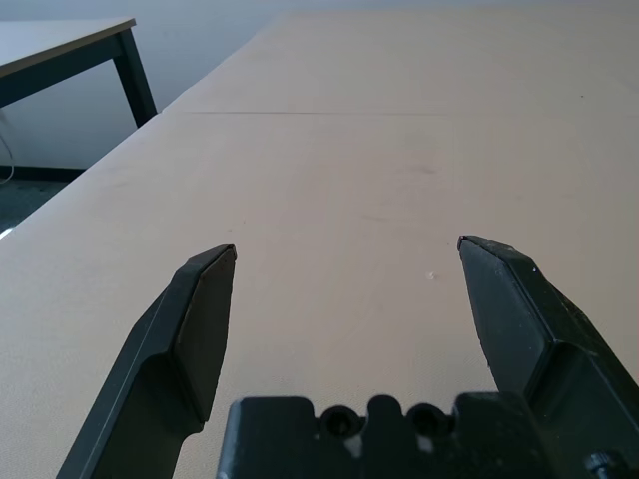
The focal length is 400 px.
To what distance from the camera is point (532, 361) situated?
0.256 ft

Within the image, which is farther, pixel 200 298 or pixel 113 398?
pixel 200 298

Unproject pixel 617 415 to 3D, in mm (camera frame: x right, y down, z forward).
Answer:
(48, 28, 63)

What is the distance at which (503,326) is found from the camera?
3.57 inches

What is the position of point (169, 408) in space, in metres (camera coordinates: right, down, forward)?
(-0.031, 0.035, 0.081)

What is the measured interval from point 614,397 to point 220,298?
0.087 metres

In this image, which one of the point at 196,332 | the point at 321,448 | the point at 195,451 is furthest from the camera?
the point at 195,451

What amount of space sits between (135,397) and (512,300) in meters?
0.079

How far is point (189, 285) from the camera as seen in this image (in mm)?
93

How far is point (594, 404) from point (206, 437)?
12.6 cm

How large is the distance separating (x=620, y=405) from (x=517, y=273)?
3.3cm

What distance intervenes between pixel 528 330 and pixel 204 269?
7.5 cm

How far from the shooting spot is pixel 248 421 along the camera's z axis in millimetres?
61

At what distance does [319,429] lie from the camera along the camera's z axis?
6.0cm

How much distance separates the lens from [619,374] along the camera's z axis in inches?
2.59

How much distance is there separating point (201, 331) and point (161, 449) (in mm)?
25

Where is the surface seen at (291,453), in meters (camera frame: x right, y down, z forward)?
(-0.004, 0.031, 0.057)

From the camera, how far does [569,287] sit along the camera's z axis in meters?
0.201

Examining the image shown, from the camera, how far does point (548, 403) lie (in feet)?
0.253

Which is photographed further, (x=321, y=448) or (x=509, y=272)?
(x=509, y=272)

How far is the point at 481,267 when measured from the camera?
0.103 metres

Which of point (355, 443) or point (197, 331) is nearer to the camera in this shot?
point (355, 443)

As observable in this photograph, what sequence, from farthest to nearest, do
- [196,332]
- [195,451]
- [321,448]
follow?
1. [195,451]
2. [196,332]
3. [321,448]
